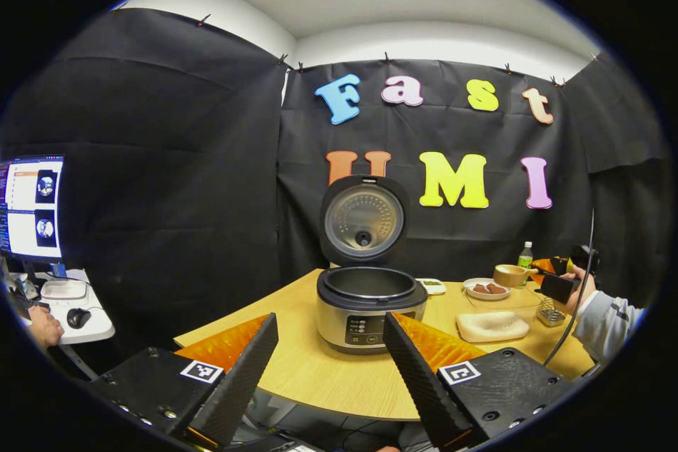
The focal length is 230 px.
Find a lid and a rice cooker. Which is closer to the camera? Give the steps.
Lid: at (365, 200), depth ≈ 50.7 cm
Rice cooker: at (367, 291), depth ≈ 40.2 cm
Compare the depths: 40.2 < 50.7
Closer to the camera: rice cooker
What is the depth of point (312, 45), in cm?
127.4
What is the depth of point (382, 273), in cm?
49.2
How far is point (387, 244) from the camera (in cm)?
50.8
